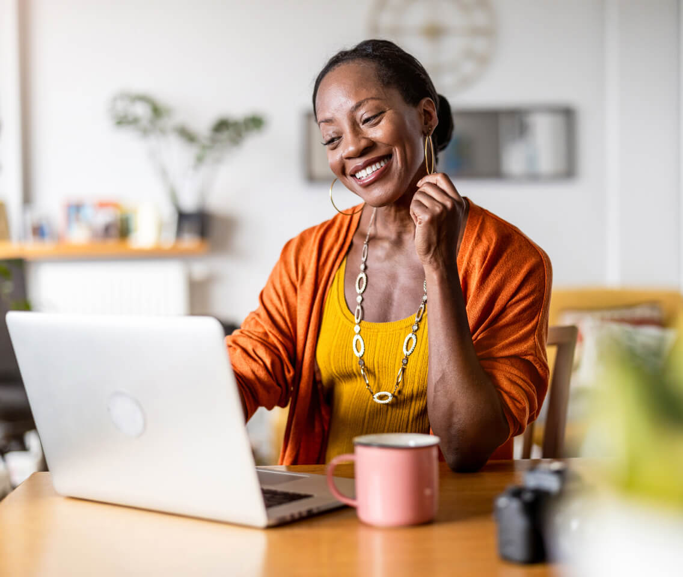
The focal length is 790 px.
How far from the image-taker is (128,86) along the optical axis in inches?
161

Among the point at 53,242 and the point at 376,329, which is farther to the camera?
the point at 53,242

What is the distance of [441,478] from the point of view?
3.29ft

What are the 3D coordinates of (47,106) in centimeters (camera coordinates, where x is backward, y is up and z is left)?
(-409, 95, 152)

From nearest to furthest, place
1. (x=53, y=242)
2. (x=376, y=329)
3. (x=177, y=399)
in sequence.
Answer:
(x=177, y=399) → (x=376, y=329) → (x=53, y=242)

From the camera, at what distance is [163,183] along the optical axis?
412 cm

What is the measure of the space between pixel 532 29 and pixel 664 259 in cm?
141

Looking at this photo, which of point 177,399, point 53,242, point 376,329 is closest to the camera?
point 177,399

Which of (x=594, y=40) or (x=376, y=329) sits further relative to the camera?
(x=594, y=40)

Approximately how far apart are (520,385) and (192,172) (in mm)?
3261

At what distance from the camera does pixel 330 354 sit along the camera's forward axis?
138cm

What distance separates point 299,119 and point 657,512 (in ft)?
12.9

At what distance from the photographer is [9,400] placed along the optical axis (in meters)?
2.88

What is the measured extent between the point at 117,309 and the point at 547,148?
241 cm

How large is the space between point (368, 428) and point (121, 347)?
63 centimetres

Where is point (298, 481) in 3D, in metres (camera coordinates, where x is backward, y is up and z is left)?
(-0.95, -0.23, 0.05)

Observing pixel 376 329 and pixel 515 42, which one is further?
pixel 515 42

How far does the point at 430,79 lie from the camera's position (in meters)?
1.41

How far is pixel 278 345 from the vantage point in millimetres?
1390

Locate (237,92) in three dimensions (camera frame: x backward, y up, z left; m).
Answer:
(-4.12, 1.02, 0.54)

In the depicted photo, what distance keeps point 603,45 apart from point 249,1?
189cm

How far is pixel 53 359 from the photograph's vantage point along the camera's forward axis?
86cm

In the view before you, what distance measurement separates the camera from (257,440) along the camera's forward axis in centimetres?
377
